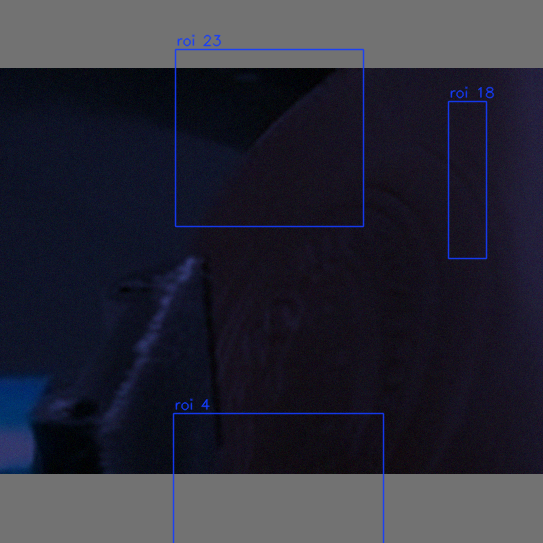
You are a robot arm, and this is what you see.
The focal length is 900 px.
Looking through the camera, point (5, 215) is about 21.2 cm away.
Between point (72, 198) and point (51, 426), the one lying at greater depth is point (72, 198).
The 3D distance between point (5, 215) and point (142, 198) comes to 3.1 cm.
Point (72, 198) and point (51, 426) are 14.4 cm apart.
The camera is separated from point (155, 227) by 20.1 cm.
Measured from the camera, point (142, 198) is 20.7 cm away.
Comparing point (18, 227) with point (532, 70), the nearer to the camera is point (532, 70).
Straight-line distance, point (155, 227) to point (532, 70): 11.5 cm.
